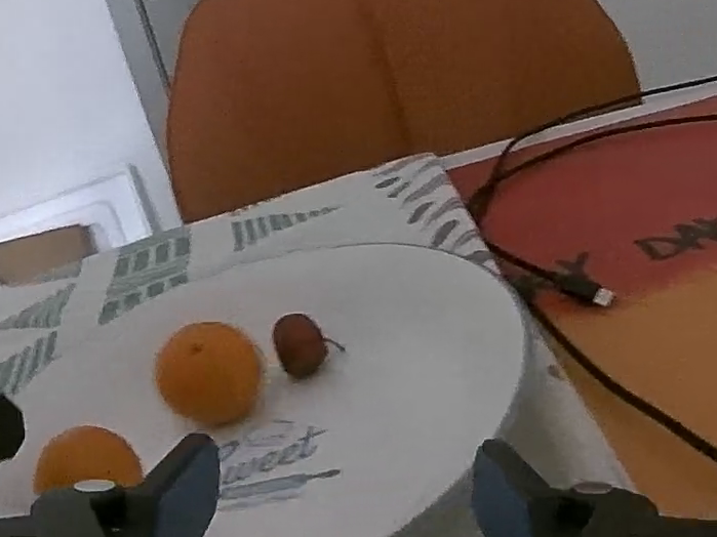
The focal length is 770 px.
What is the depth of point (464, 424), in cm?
22.2
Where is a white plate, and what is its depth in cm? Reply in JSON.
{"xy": [333, 468], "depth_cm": 25.6}
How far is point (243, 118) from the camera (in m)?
0.73
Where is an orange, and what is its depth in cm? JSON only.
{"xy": [208, 371], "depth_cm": 29.6}
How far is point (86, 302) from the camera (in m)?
0.46
